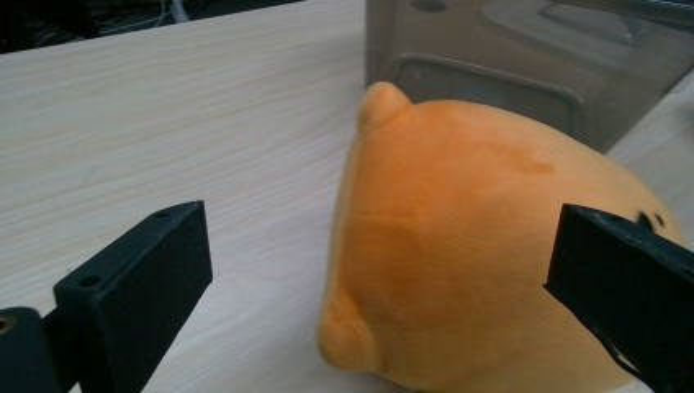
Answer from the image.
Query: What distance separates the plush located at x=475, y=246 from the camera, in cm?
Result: approx. 11.3cm
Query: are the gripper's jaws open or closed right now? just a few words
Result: they're open
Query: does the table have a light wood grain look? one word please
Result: yes
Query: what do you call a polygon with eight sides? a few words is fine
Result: an octagon
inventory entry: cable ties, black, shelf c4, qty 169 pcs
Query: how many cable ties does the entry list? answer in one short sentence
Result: the entry lists 169 pieces.
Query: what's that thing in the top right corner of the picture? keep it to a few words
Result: a see-through plastic bin
